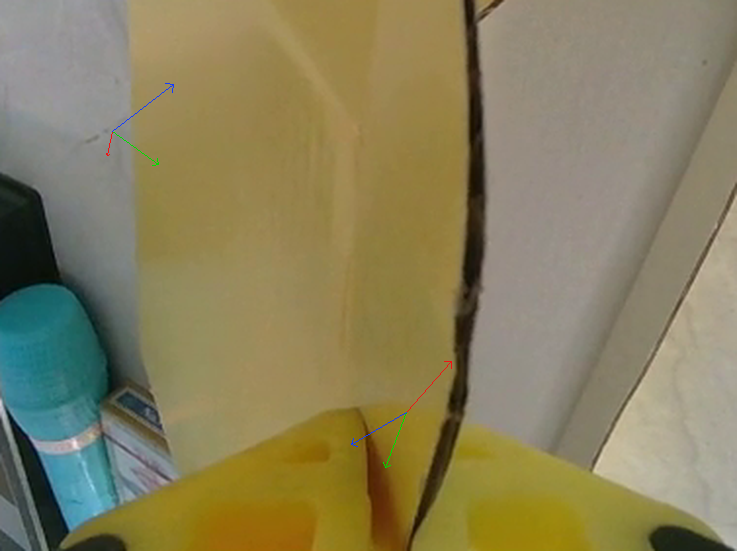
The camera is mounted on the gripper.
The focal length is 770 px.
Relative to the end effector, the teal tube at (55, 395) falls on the left.
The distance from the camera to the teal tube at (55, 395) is thirty-two centimetres.
